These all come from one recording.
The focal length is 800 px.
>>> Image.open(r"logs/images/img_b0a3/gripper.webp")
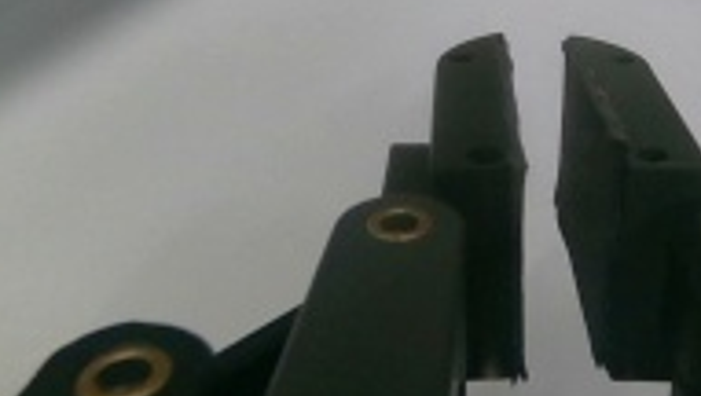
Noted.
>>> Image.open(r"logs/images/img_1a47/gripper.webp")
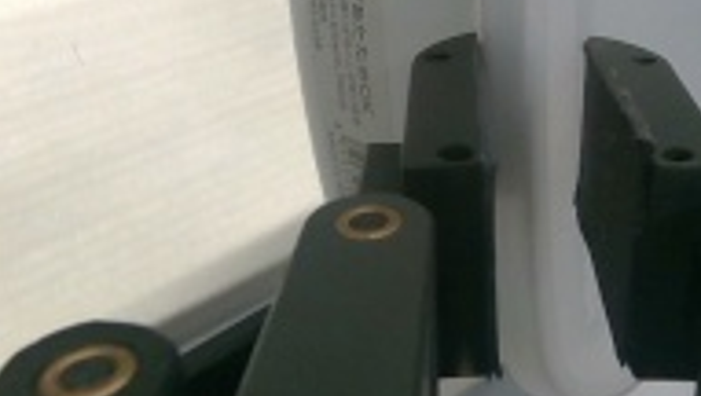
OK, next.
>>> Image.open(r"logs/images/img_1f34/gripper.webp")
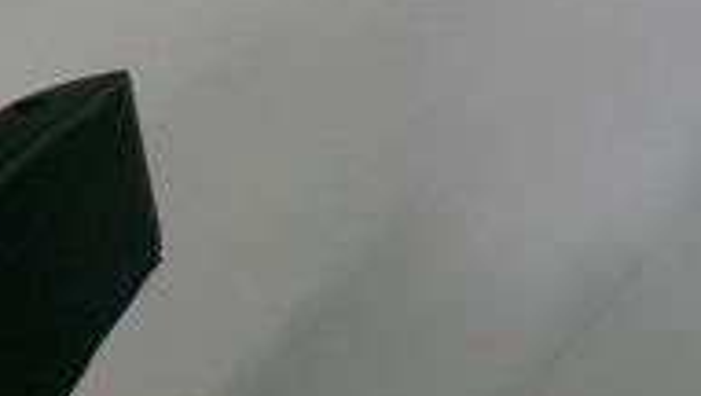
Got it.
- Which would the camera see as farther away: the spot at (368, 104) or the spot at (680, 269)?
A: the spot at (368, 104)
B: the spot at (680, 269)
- A: the spot at (368, 104)
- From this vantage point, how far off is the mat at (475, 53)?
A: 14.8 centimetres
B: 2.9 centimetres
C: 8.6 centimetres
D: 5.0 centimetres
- A: 14.8 centimetres
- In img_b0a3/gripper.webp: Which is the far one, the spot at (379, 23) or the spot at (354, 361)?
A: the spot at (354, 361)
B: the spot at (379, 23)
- B: the spot at (379, 23)
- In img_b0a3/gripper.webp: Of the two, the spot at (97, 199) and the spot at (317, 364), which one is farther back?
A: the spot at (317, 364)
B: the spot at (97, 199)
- B: the spot at (97, 199)
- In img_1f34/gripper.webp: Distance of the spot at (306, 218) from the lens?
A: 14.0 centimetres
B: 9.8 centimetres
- A: 14.0 centimetres
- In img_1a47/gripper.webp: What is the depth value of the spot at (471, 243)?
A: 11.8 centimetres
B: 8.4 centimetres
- B: 8.4 centimetres
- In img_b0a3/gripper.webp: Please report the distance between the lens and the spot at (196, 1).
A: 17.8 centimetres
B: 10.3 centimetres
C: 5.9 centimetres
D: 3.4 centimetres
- A: 17.8 centimetres
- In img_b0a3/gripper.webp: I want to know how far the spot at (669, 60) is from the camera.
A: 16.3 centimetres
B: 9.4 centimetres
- A: 16.3 centimetres
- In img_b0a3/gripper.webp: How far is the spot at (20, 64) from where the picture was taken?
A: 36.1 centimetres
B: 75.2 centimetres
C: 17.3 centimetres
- C: 17.3 centimetres
